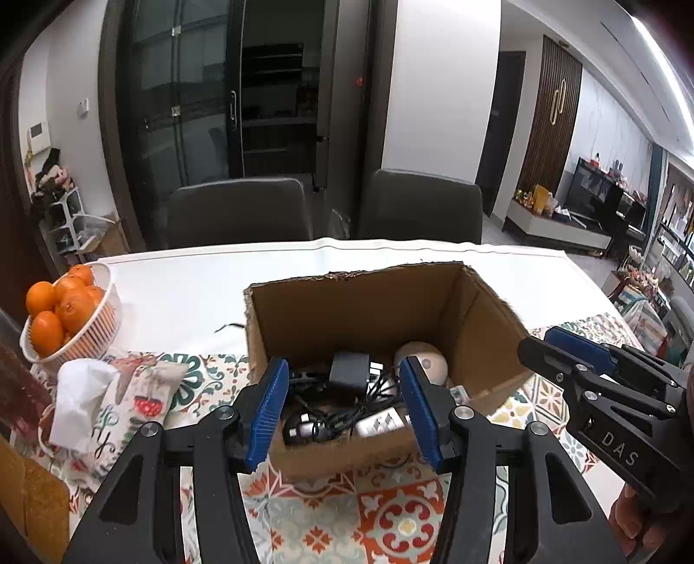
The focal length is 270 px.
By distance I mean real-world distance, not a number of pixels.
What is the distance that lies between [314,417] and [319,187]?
5.003 feet

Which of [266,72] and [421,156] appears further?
[266,72]

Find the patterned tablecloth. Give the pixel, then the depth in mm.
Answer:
(391, 521), 197 mm

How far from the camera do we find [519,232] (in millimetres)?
2213

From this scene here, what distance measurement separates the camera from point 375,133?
1.132 meters

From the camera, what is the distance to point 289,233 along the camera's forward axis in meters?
0.608

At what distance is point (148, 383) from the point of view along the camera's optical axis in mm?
235

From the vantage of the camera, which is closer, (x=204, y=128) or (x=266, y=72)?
(x=204, y=128)

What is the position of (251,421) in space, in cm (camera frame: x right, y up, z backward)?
(-2.9, -3.9, -7.3)

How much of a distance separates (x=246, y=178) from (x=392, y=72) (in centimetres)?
94.3

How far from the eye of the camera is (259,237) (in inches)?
23.67

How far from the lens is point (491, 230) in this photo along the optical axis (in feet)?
7.947

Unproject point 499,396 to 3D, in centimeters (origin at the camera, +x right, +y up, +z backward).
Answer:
(12.9, -8.4, -18.2)

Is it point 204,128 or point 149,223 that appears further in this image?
point 149,223

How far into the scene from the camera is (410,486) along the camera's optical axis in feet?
0.742

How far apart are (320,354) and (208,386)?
15.6cm

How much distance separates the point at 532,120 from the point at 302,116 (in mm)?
2272

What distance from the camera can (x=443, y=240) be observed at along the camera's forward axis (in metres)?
0.761
